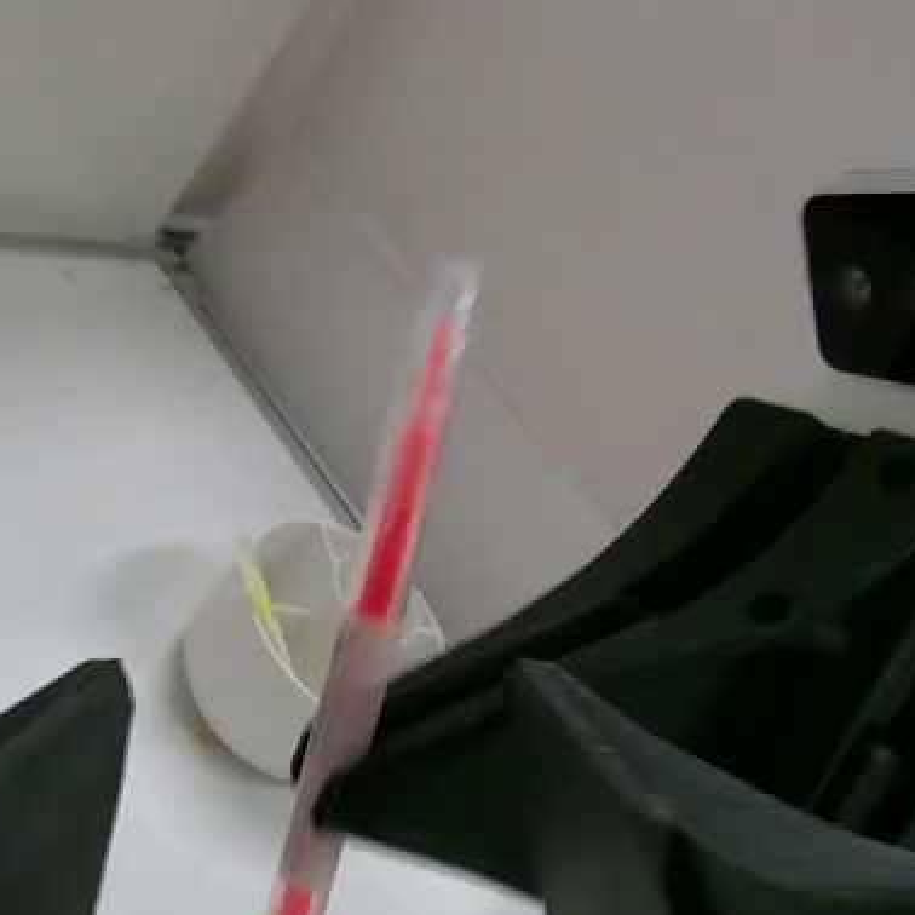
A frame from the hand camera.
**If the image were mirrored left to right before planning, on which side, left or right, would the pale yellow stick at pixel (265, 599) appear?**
Right.

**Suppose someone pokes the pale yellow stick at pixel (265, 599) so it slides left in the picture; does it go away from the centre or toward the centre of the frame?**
Away from the centre.

